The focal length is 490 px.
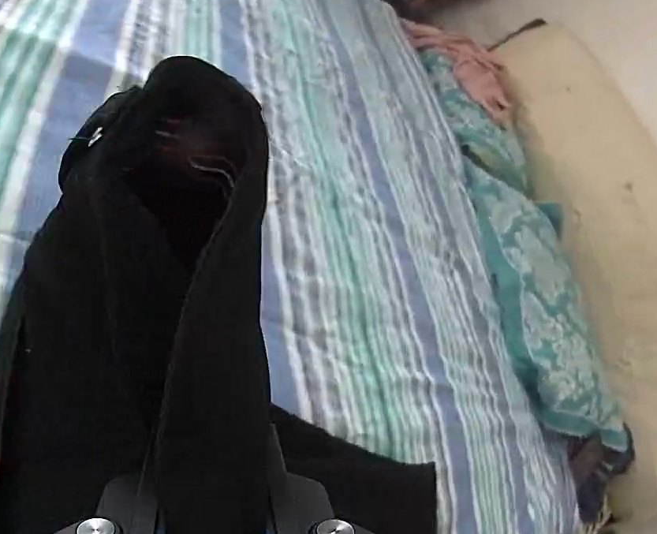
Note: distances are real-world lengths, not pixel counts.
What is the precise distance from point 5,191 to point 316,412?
0.318 m

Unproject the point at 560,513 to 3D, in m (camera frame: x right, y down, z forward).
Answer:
(0.478, 0.446, 0.781)

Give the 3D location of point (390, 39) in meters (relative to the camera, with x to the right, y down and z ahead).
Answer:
(0.223, -0.699, 1.392)

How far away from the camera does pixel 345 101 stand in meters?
0.878

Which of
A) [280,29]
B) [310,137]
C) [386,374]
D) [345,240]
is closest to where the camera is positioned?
[386,374]

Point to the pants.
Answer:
(186, 263)

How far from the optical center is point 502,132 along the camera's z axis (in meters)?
1.360

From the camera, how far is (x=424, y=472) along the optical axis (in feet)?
1.460

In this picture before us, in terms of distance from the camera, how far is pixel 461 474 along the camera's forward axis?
22.79 inches

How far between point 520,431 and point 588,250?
699 millimetres

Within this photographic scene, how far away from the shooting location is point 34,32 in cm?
37.9

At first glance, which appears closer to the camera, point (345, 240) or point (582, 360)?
point (345, 240)

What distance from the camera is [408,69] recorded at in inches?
52.40

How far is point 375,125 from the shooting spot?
3.045 feet

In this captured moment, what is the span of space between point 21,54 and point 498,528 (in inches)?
31.98

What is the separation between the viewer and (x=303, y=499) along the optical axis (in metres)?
0.089

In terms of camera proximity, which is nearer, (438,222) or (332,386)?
(332,386)

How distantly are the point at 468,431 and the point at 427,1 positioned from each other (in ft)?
7.312
